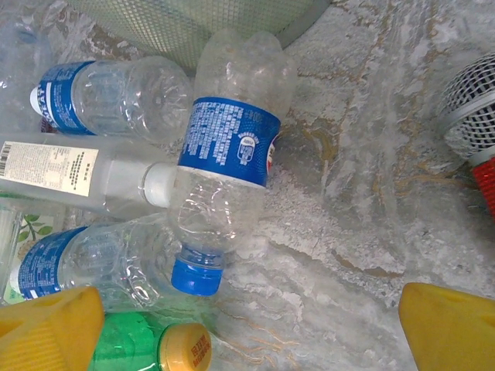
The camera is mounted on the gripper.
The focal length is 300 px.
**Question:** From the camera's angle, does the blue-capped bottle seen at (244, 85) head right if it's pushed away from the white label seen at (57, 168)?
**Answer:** yes

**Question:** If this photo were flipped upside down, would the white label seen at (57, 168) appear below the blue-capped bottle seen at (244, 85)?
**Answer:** no

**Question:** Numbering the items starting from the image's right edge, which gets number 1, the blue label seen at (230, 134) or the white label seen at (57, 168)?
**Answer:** the blue label

